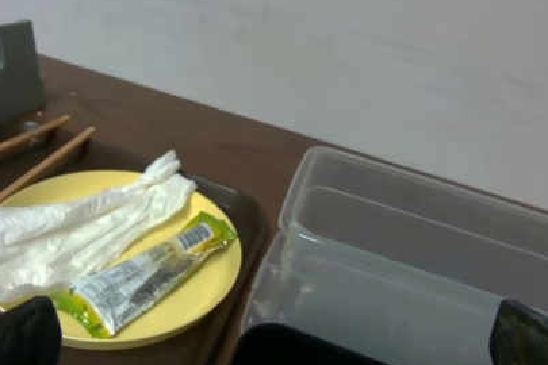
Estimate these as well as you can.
Laterally, the thin wooden chopstick at column 61, row 154 lies away from the gripper tips by 8 inches to the left.
From the viewpoint of this photo, the thin wooden chopstick at column 61, row 154 is 16 inches away.
Measured along the approach axis, the fingertips are short of the yellow plate at column 181, row 308 by 7 inches.
To center on the yellow plate at column 181, row 308, the arm must translate left.
